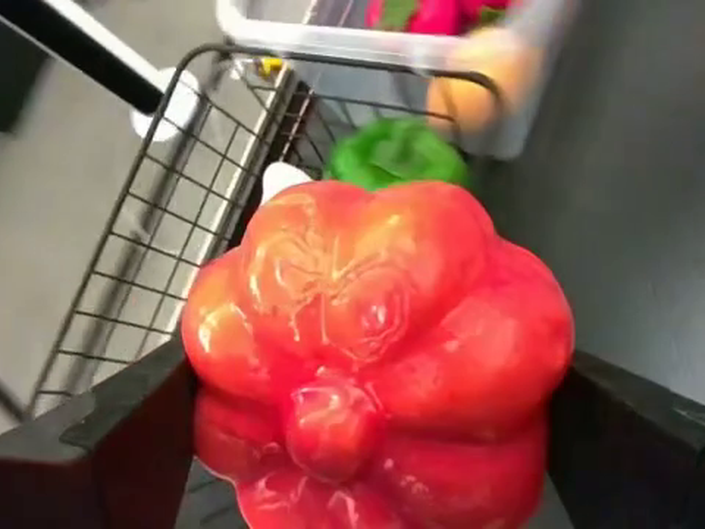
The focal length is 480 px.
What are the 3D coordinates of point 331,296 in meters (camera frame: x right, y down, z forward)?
(-0.004, 0.005, 0.079)

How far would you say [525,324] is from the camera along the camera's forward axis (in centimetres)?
7.9

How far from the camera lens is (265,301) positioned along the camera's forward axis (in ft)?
0.264

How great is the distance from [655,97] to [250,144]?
304mm

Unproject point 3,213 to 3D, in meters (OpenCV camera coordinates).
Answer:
(-1.648, -0.240, 2.127)

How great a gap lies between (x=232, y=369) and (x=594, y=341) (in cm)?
27.0

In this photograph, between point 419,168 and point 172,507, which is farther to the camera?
point 419,168

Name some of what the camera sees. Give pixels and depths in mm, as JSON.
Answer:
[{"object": "lobed red-orange toy pumpkin", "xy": [378, 331], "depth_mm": 76}]

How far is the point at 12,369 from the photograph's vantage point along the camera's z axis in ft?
6.035

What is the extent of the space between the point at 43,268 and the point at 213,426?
2.222 metres

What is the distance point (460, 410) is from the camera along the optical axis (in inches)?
2.97

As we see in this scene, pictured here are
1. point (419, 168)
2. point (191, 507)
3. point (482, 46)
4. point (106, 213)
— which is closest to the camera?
point (482, 46)

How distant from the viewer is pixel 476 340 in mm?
77

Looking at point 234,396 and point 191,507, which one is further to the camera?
point 191,507

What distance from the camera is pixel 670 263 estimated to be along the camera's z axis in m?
0.287

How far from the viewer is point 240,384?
81 millimetres

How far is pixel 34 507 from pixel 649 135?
0.357 meters

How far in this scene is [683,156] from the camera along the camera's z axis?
0.298 m
